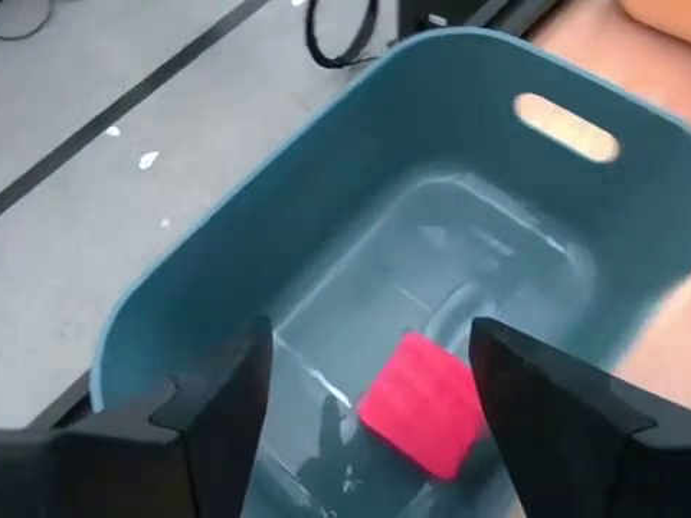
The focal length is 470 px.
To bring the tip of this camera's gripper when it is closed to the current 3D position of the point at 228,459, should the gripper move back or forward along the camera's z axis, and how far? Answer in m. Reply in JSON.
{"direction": "back", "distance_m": 0.035}

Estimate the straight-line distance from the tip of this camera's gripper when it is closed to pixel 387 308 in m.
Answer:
0.058

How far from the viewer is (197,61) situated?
1.368 meters

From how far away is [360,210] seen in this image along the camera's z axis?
175 mm

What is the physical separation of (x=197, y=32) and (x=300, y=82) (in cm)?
41.2

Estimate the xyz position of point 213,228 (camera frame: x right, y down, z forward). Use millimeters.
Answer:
(-35, -8, 123)

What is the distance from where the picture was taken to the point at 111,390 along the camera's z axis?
0.107 metres

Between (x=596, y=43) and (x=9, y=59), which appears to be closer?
(x=596, y=43)

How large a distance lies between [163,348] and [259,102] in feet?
4.104

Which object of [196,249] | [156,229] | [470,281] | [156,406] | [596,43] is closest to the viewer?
[156,406]

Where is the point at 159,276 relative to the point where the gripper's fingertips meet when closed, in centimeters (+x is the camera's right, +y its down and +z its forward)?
(-5.4, -1.6, 0.8)

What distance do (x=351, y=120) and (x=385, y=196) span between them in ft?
0.144

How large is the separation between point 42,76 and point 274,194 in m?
1.657

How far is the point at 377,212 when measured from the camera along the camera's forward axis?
0.589ft

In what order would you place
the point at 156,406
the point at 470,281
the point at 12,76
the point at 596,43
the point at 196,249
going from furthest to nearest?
1. the point at 12,76
2. the point at 596,43
3. the point at 470,281
4. the point at 196,249
5. the point at 156,406

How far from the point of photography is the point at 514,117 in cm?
15.4

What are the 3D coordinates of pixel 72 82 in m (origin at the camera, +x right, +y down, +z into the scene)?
(-0.829, -0.536, 1.381)

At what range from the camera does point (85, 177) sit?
1225mm

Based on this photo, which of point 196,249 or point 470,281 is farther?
point 470,281

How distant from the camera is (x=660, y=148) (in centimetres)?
12.9

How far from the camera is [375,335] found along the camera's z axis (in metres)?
0.163

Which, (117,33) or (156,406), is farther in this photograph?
(117,33)

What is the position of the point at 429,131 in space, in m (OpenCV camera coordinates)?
(0.030, -0.046, 0.171)

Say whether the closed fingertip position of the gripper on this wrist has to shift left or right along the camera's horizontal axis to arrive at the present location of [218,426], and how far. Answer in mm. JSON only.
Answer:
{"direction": "left", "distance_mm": 25}

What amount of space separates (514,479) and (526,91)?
11.2 centimetres

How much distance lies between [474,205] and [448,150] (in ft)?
0.076

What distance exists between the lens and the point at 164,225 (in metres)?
1.140
